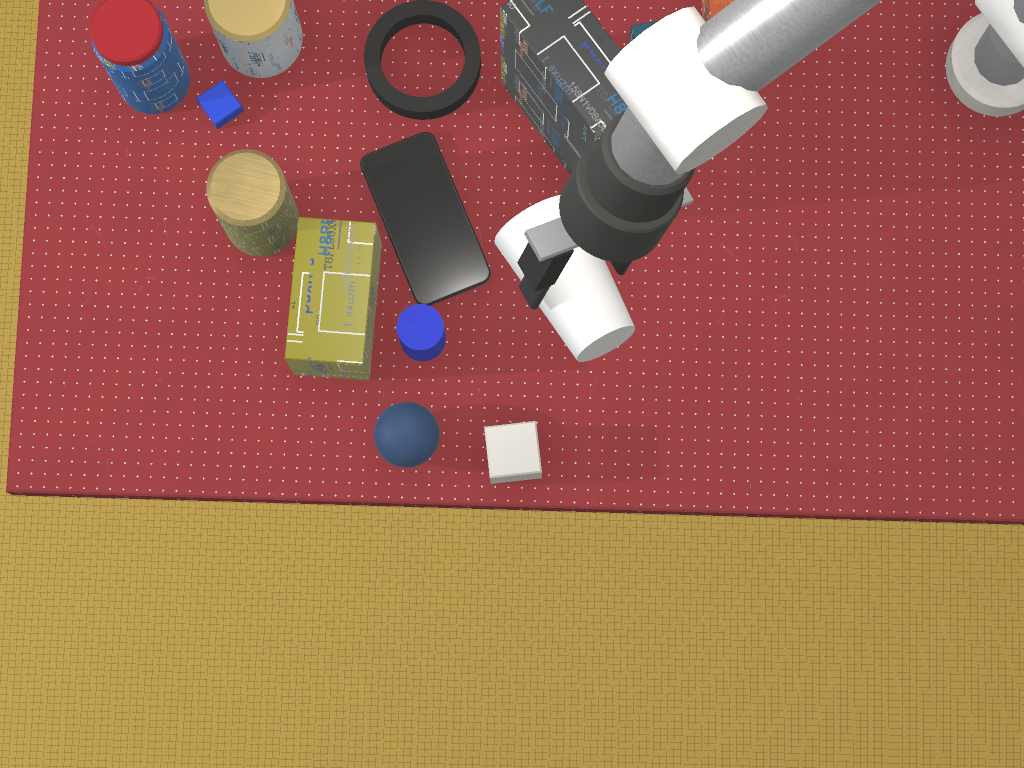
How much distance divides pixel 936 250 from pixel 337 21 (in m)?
0.573

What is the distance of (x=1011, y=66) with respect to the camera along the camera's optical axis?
1843mm

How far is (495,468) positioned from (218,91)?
42.1cm

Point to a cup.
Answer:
(575, 292)

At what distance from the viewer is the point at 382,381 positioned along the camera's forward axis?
1887 mm

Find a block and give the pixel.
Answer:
[513,452]

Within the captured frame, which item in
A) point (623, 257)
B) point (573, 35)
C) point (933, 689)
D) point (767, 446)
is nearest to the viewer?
point (623, 257)

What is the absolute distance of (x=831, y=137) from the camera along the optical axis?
1922 millimetres

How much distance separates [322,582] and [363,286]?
83.1cm

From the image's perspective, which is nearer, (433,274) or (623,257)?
(623,257)

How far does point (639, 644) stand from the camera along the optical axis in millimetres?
2564

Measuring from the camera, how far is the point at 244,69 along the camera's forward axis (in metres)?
1.909

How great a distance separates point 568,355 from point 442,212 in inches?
6.64

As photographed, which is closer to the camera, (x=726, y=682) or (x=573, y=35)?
(x=573, y=35)

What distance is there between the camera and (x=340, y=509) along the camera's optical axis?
259.1 centimetres

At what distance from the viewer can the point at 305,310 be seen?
1.813 meters

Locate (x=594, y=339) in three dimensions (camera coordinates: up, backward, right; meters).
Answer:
(0.031, -1.498, 0.057)

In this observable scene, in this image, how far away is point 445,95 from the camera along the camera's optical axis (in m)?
1.904

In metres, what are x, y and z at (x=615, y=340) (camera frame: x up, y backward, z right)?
(0.031, -1.523, 0.073)
